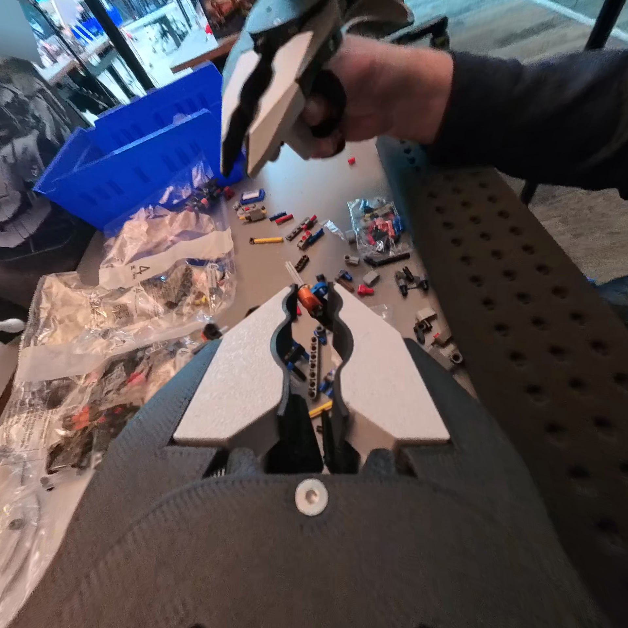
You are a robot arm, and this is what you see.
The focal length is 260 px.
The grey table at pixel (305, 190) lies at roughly 0.365 metres from the camera.
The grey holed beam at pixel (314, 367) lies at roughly 0.231 metres from the camera.
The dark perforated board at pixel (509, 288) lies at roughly 0.196 metres from the camera.
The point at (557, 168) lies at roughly 0.256 metres from the camera.
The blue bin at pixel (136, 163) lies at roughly 0.368 metres from the camera.
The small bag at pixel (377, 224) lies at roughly 0.289 metres from the camera.
